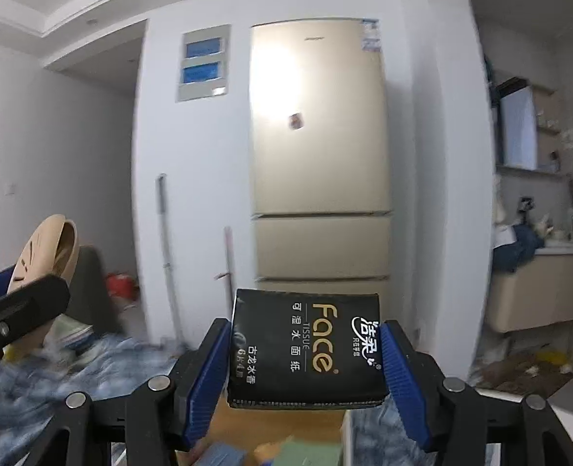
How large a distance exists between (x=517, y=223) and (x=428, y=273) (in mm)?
743

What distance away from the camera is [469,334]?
115.4 cm

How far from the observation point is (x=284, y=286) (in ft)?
3.809

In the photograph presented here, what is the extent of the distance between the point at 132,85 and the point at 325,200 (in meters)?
3.126

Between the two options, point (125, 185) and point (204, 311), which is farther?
point (125, 185)

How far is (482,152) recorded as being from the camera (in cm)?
104.9

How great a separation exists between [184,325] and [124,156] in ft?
7.888

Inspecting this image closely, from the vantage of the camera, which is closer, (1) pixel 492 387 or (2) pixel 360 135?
(2) pixel 360 135

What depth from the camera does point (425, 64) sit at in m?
1.186

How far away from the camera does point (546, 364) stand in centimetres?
126.4

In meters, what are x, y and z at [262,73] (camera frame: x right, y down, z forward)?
(-0.103, -0.632, 1.068)

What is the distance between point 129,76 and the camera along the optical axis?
264.8cm

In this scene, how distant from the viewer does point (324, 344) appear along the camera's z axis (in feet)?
0.353

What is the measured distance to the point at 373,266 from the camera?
3.617ft

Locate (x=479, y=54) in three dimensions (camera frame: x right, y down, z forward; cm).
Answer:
(86.3, -83.7, 98.1)

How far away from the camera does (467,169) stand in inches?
42.16

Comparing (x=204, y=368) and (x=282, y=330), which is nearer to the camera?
(x=204, y=368)

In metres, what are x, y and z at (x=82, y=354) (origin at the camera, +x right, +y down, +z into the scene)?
(-0.439, 0.249, 0.493)

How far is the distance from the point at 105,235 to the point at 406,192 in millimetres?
2950

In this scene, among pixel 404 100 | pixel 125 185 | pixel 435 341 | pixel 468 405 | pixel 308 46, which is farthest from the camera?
pixel 125 185

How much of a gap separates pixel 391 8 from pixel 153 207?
6.407ft

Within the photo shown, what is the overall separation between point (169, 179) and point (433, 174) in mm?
1463

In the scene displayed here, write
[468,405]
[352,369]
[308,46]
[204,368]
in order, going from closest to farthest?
[468,405] < [204,368] < [352,369] < [308,46]
